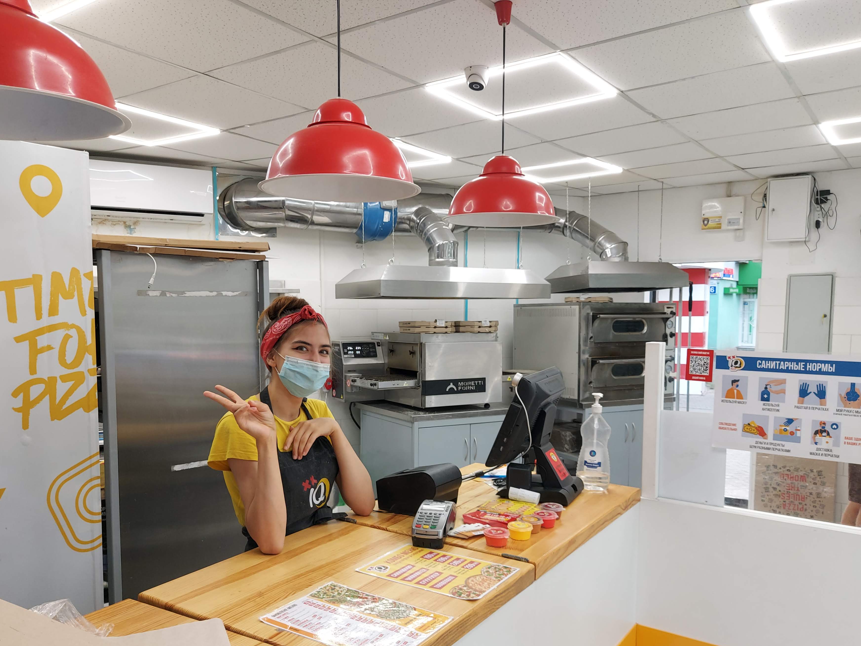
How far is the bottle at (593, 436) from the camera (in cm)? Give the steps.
Endpoints: (595, 392), (592, 491)
Real size ≈ 31.5 cm
Size in the image = sqrt((595 - 592)^2 + (491 - 392)^2) = 99 px
Focal length ≈ 710 px
Distance = focal length * real size / size in the image = 710 * 31.5 / 99 = 225.9 cm
